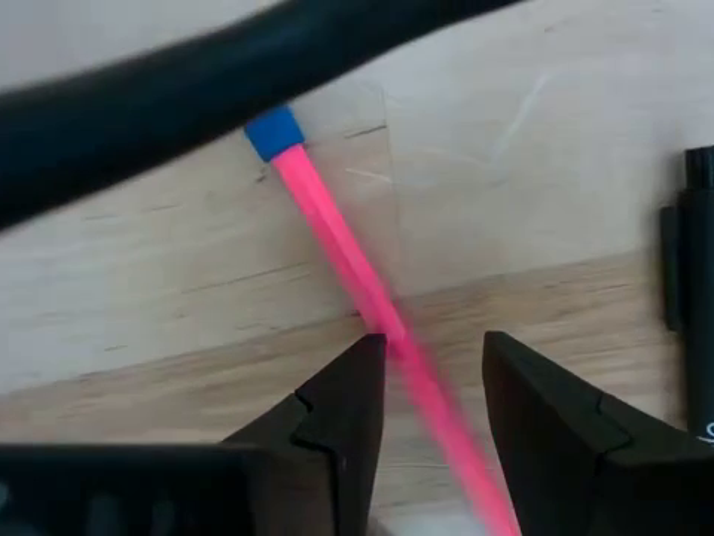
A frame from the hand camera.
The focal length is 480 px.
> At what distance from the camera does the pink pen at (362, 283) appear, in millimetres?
111 mm
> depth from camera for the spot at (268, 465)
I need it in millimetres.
38 mm
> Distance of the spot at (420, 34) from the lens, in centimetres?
10.3 cm
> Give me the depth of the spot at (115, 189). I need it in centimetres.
11.3 cm
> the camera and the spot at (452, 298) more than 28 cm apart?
No
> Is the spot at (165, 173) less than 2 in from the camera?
No
